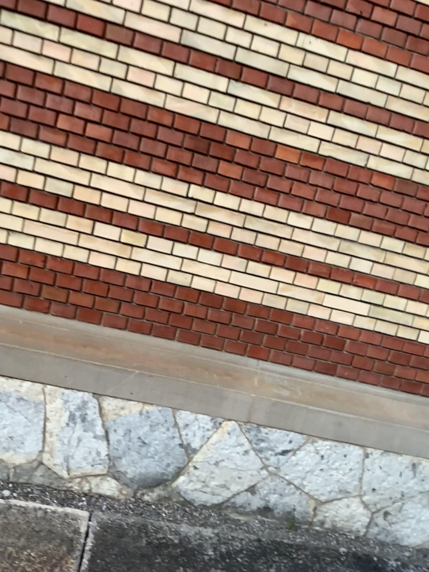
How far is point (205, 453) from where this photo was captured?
2400 millimetres

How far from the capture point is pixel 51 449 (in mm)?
2314

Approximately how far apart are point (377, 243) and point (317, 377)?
0.76 metres

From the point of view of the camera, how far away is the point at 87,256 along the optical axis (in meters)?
2.26

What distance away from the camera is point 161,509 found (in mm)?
2355

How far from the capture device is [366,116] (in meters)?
2.25

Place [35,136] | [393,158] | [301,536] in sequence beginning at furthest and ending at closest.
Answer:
[301,536]
[393,158]
[35,136]

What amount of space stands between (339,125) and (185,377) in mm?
1436

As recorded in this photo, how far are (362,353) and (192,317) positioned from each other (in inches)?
36.5

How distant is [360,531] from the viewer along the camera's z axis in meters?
2.59

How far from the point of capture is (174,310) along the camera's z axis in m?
2.36

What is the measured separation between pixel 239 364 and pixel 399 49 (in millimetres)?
1702

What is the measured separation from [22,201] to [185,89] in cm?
91

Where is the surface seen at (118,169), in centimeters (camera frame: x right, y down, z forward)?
(-44, -51, 219)

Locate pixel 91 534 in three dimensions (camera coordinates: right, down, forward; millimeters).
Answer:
(-544, 1132, 2096)

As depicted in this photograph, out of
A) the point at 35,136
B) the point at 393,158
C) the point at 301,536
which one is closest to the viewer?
the point at 35,136

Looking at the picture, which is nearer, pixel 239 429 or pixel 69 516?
pixel 69 516

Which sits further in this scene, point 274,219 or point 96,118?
point 274,219

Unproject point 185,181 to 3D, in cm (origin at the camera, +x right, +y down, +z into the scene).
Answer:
(-13, -47, 223)

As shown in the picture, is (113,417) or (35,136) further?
(113,417)

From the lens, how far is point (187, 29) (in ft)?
6.89

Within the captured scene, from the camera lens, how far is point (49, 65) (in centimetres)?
207

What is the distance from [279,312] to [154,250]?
0.71m
